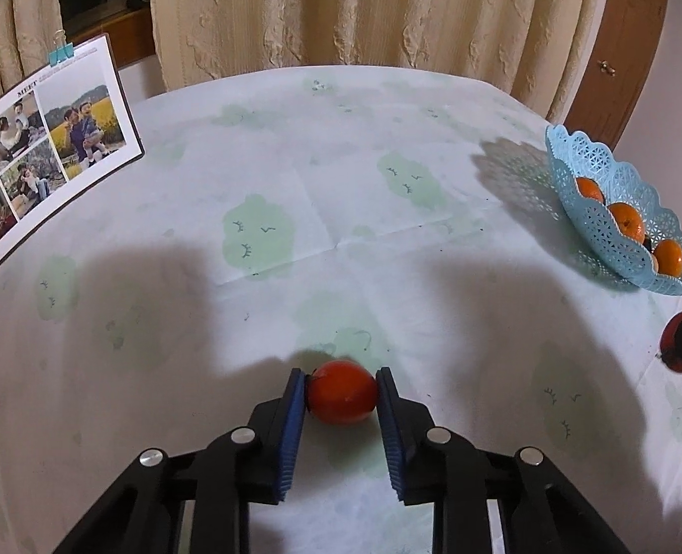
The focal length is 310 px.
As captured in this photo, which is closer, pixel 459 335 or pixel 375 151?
pixel 459 335

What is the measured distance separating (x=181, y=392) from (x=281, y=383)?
48mm

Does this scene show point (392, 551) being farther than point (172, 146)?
No

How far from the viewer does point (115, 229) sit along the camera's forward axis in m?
0.180

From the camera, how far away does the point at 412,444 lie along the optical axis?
74 mm

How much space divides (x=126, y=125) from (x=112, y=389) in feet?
0.795

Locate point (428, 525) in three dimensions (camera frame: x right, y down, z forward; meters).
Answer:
(0.037, 0.101, 0.093)

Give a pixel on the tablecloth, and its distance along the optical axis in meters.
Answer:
(344, 168), 0.228 meters

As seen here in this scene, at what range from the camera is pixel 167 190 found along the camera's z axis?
20.5 cm

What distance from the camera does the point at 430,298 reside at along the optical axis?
0.160 m

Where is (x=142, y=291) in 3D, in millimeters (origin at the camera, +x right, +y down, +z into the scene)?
(-113, 7, 151)

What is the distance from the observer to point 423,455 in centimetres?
7.1

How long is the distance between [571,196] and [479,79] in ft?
2.378

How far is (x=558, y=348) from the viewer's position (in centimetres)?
14.4

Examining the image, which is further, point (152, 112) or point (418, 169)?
point (152, 112)

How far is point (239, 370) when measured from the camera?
0.426 ft

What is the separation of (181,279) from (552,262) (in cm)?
24.5

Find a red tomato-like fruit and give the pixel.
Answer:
(343,391)

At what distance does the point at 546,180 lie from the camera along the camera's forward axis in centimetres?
26.1

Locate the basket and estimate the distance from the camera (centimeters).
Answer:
[590, 168], 25.1 centimeters
